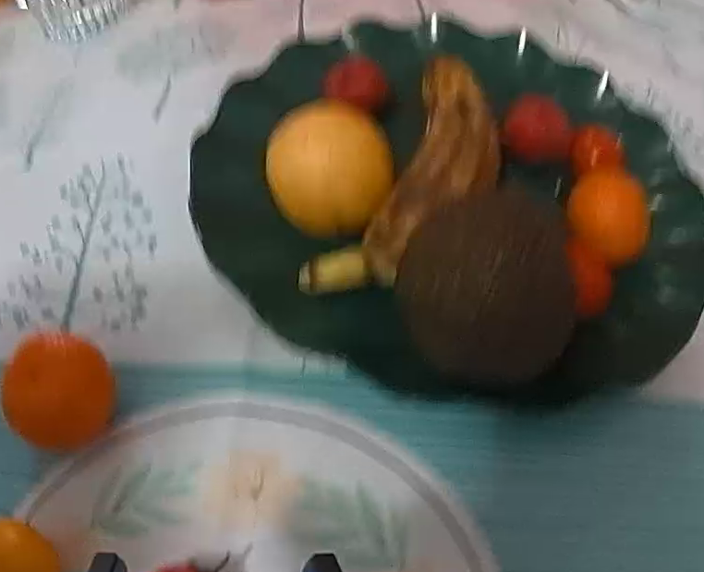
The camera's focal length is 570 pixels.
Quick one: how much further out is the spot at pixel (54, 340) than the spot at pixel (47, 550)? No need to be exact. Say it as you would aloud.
Three centimetres.

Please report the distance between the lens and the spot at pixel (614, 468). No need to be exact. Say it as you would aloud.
Nineteen centimetres.

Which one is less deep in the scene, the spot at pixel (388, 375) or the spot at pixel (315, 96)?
The spot at pixel (388, 375).

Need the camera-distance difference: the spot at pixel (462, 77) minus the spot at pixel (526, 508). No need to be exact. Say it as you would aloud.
Eight centimetres.

